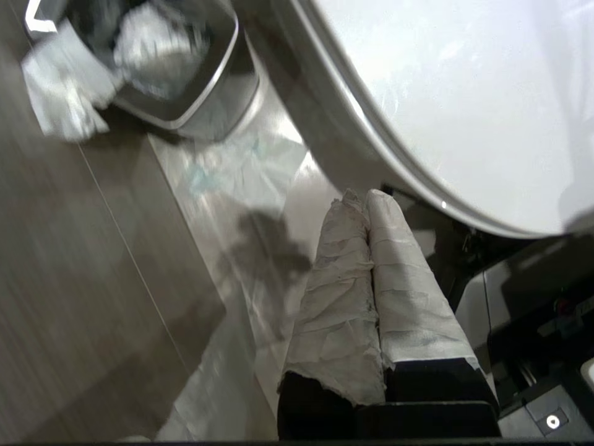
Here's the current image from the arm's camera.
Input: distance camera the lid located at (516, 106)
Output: 37.6cm.
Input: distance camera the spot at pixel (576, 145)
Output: 37.1cm.
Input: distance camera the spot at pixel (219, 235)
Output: 87.5cm.
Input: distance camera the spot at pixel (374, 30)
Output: 36.6cm.
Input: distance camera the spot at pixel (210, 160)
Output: 83.8cm.
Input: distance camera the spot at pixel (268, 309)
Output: 88.2cm.
